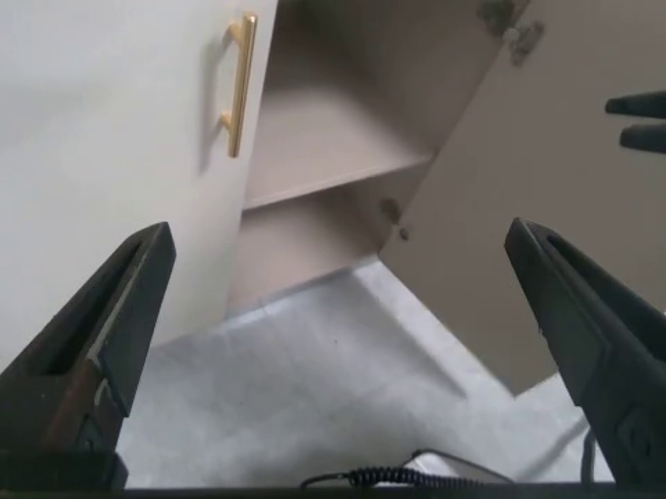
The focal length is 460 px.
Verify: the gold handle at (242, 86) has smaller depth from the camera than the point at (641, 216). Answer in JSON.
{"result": true}
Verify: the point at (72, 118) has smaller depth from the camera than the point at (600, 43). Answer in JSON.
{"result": true}
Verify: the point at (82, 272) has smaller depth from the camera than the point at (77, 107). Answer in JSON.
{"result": false}
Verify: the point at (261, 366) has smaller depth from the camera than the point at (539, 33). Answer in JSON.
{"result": false}
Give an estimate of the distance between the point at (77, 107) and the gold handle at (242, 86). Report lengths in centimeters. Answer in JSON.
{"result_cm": 13.2}
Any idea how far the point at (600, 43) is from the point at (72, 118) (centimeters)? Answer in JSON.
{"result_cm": 57.4}
